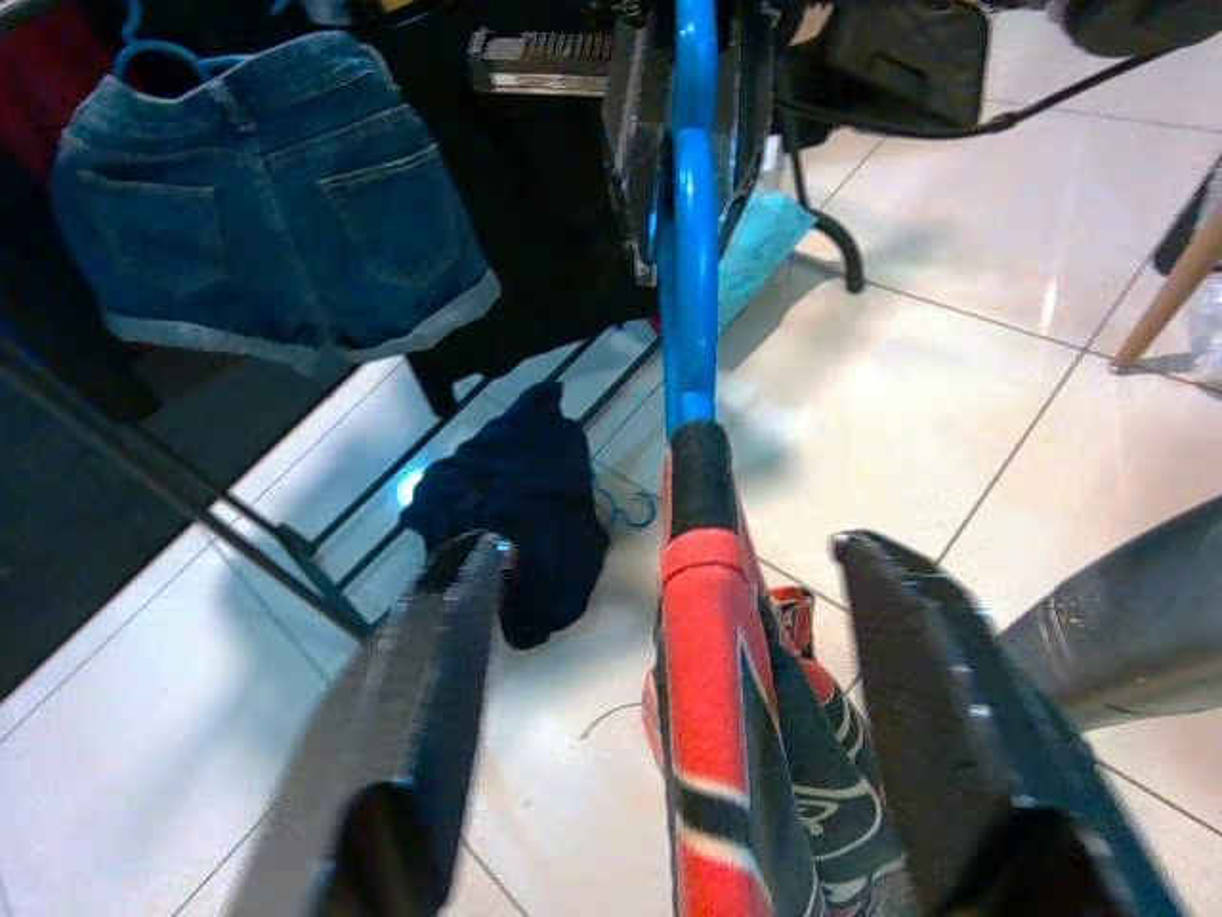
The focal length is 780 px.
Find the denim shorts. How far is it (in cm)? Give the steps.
Location: (273, 214)
Edges: (74, 252), (448, 175)
Apparent size = √((448 − 74)² + (252 − 175)²) = 382 px
Real size ≈ 36.0 cm
Distance = focal length × real size / apparent size = 780 × 36.0 / 382 = 73.5 cm
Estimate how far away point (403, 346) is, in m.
0.806
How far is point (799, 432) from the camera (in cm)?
120.2
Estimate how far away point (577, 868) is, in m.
0.887
